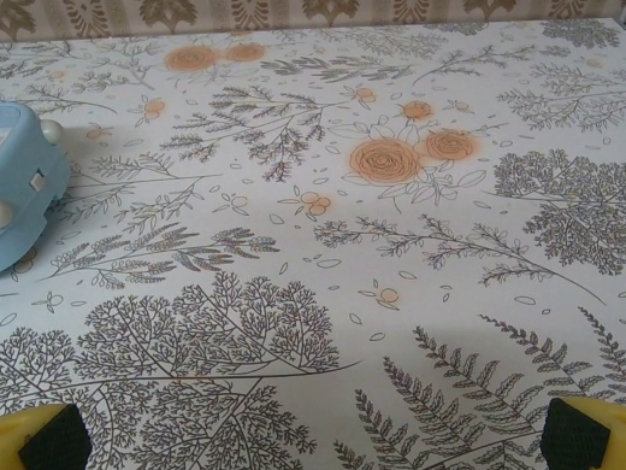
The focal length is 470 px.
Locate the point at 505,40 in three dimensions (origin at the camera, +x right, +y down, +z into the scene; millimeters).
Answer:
(148, -150, 364)

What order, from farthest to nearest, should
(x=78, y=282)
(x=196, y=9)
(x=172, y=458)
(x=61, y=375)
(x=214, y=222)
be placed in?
1. (x=196, y=9)
2. (x=214, y=222)
3. (x=78, y=282)
4. (x=61, y=375)
5. (x=172, y=458)

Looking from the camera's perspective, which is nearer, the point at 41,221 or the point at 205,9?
the point at 41,221

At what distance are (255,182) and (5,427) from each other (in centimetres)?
19.0

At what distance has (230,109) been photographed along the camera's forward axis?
307 millimetres

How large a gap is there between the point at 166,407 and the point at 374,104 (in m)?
0.222

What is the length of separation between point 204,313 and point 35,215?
9.2 centimetres

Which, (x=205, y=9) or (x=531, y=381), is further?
(x=205, y=9)

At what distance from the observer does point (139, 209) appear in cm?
24.6

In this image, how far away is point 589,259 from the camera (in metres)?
0.217

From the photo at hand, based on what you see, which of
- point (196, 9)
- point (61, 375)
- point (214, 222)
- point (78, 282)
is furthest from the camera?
point (196, 9)

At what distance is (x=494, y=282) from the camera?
0.687 ft

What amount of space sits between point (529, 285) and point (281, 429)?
4.90 inches

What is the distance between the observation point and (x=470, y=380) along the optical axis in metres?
0.179

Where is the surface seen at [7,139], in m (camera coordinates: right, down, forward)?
(-0.136, -0.043, 0.208)

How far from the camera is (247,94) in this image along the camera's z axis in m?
0.318

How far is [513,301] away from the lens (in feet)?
0.663

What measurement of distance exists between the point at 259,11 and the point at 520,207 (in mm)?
293

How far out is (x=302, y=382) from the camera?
0.180 meters

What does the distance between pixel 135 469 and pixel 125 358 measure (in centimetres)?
4.5

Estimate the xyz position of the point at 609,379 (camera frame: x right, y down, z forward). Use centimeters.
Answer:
(11.4, 5.5, 17.8)

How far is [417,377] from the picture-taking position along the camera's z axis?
0.590ft
